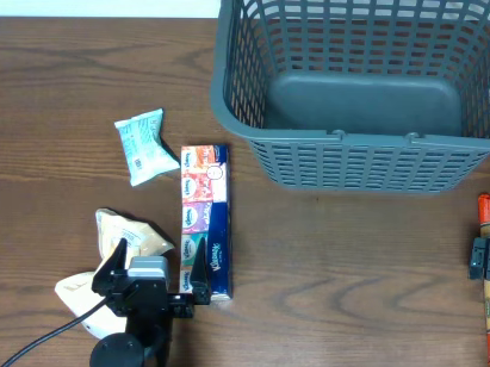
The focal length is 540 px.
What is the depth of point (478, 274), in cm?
85.5
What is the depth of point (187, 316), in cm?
73.3
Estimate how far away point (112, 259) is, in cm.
70.4
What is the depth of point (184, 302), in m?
0.685
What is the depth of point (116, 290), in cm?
67.7
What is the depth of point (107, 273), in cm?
68.7
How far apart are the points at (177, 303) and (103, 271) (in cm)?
10.3
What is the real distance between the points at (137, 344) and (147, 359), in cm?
2.2
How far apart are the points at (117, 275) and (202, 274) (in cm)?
12.4
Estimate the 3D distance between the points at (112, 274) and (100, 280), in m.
0.020
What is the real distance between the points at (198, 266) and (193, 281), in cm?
2.6
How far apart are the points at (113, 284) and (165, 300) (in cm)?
6.7
